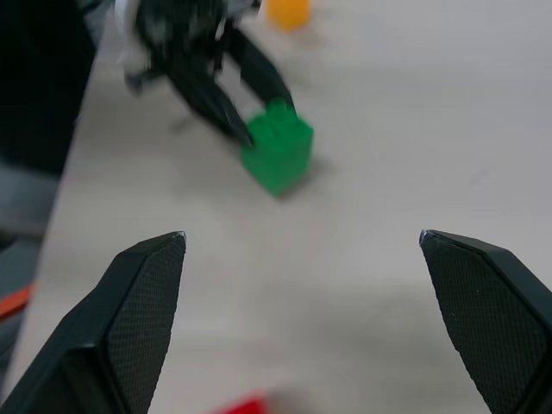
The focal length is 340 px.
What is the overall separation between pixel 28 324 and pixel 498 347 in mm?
217

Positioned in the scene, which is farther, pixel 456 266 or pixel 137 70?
pixel 137 70

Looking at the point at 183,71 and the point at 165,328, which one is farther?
the point at 183,71

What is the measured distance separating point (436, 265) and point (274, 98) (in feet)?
0.530

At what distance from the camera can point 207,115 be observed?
18.9cm

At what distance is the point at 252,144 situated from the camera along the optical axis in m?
0.187

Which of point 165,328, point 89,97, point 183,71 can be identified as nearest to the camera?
point 165,328

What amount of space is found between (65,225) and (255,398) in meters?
0.160

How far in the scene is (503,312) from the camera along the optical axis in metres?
0.067

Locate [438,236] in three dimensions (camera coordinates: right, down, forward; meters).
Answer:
(0.045, 0.008, 0.092)

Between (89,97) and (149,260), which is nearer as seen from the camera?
(149,260)

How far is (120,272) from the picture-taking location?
0.070 metres

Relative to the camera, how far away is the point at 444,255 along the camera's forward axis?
8.8cm

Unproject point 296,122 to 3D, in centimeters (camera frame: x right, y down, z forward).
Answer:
(1.4, -4.8, 19.6)

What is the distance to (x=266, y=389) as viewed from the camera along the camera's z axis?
0.493ft

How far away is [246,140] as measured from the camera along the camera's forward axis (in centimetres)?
18.4

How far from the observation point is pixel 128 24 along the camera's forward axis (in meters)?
0.191

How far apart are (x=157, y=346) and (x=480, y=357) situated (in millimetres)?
72

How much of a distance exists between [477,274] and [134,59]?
0.216 metres

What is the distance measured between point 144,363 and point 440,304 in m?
0.075

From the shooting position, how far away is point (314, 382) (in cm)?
14.9

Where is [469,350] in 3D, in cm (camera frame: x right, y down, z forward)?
(4.6, 3.3, 7.8)

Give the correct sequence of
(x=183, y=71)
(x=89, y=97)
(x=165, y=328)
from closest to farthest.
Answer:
(x=165, y=328), (x=183, y=71), (x=89, y=97)
